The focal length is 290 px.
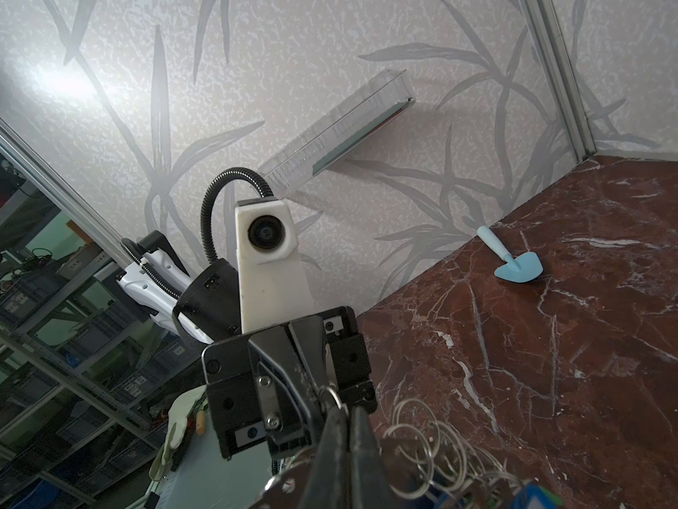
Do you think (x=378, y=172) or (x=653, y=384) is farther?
(x=378, y=172)

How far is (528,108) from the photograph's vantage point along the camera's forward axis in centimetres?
65.1

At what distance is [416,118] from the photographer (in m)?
0.650

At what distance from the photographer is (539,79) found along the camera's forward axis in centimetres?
63.0

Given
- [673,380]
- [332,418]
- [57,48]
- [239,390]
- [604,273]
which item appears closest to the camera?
[332,418]

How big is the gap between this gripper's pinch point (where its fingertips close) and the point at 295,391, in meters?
0.033

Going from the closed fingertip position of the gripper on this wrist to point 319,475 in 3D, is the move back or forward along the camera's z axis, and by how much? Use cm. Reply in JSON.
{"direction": "back", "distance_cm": 2.9}

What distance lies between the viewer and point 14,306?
1.975m

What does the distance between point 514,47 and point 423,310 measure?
561 millimetres

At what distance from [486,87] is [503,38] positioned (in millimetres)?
88

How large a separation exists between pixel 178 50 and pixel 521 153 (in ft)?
2.577

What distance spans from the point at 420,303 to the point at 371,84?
45.3 cm

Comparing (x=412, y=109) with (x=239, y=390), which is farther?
(x=412, y=109)

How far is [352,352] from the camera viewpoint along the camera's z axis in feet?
0.659

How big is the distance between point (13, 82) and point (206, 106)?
371 millimetres

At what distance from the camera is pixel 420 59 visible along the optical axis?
24.04 inches

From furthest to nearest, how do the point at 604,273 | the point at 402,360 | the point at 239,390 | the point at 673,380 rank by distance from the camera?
the point at 402,360 → the point at 604,273 → the point at 673,380 → the point at 239,390

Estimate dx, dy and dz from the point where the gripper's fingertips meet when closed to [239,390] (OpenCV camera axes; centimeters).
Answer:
(-6.1, 2.6, 8.1)

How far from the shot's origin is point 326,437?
77mm

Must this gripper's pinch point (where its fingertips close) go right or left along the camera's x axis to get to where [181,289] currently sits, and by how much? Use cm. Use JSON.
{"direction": "left", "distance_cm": 20.0}

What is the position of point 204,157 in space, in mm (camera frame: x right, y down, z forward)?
(-305, -205, 658)

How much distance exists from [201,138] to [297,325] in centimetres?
61.4

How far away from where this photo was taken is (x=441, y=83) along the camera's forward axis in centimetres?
62.8

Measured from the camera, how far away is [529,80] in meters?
0.631

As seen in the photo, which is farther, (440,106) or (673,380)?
(440,106)

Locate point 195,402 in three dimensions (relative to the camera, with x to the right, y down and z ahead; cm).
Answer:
(-42.0, 40.5, 84.4)

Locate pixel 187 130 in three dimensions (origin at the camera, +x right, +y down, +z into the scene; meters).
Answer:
(-0.331, -0.254, 0.636)
